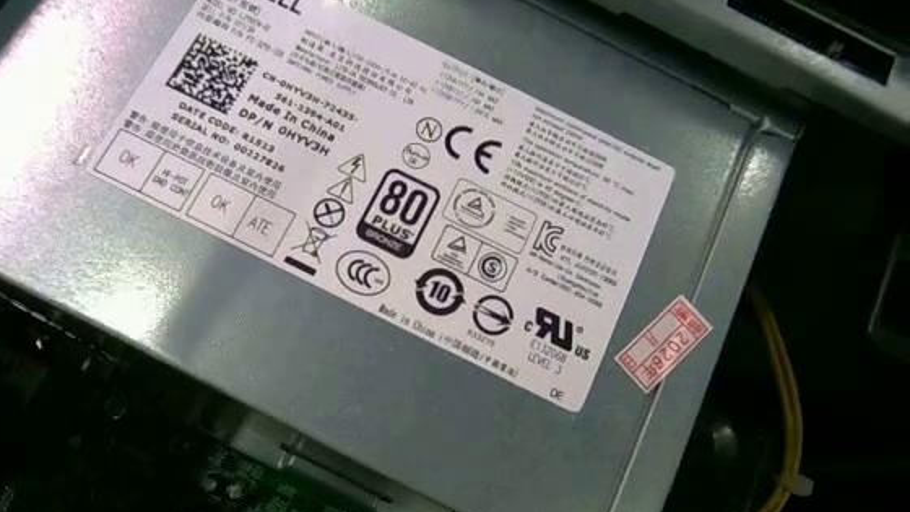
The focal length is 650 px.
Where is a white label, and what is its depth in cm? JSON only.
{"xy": [390, 176], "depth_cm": 9.5}
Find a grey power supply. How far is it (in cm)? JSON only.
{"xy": [407, 273], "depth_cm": 9.2}
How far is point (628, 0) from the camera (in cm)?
9.8
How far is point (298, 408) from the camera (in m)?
0.087
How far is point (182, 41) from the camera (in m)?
0.096
